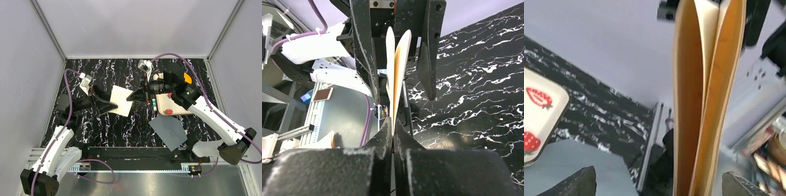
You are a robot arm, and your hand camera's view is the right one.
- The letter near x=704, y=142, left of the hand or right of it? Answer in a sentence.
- To reach the letter near x=704, y=142, the hand has to go right.
